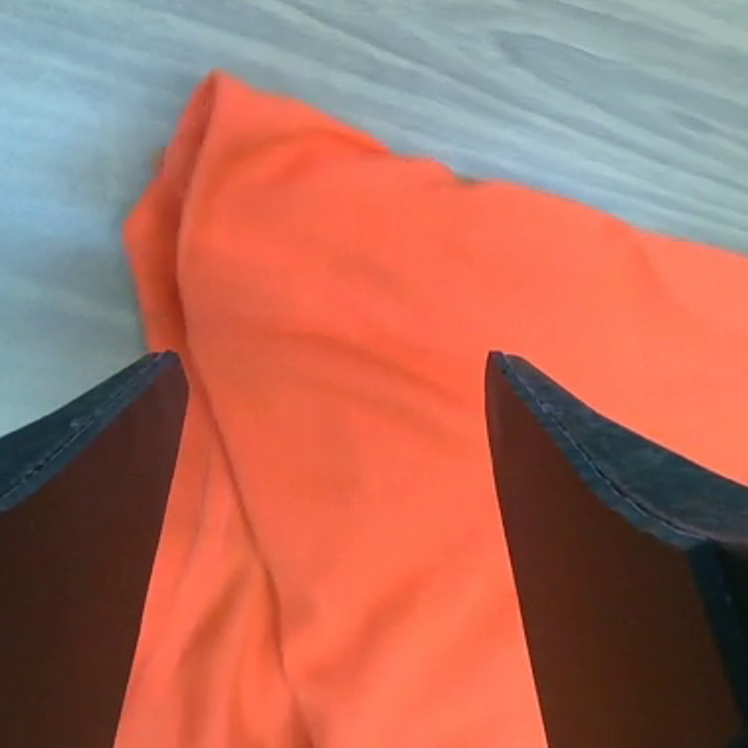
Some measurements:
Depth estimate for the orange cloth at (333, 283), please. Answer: I'd say 0.233 metres.
